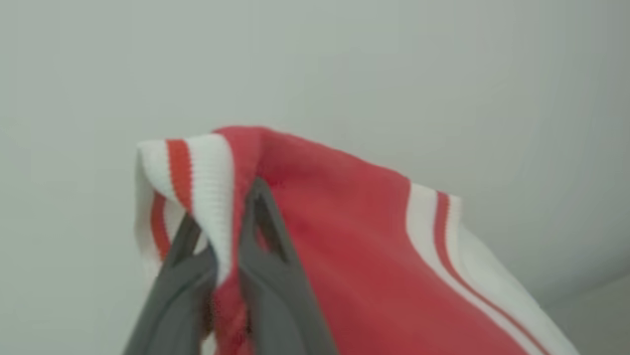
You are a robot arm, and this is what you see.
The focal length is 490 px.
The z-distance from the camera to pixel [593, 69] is 670 mm.
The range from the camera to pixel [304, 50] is 512 mm.
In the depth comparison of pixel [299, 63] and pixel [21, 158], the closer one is pixel [21, 158].
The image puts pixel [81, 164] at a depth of 452 mm.
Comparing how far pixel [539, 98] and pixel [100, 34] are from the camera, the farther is pixel [539, 98].
